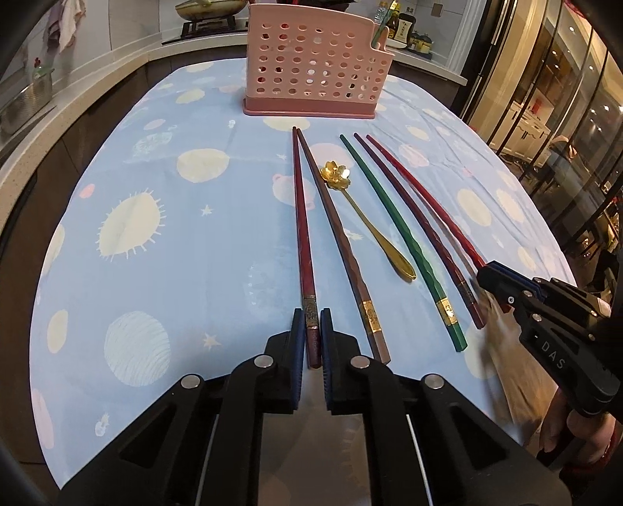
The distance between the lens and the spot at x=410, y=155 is 25.5 centimeters.
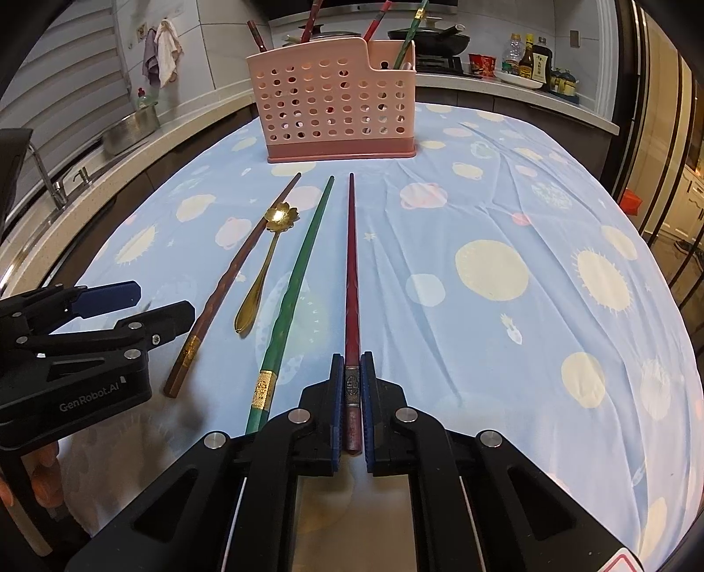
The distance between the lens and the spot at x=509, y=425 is 10.0 centimeters.
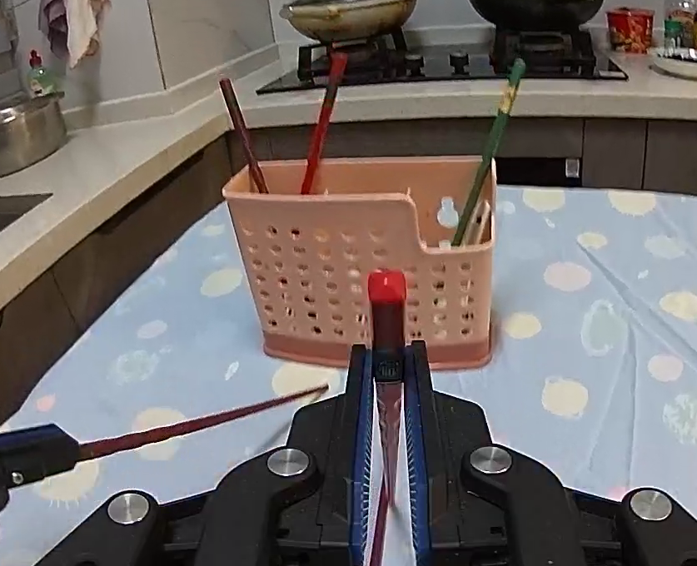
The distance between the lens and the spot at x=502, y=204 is 58.0 centimeters.
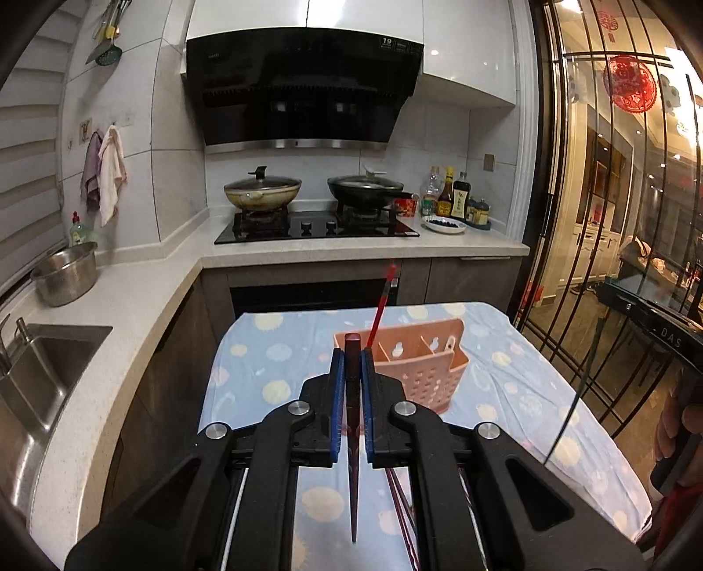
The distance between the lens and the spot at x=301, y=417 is 7.3 centimeters.
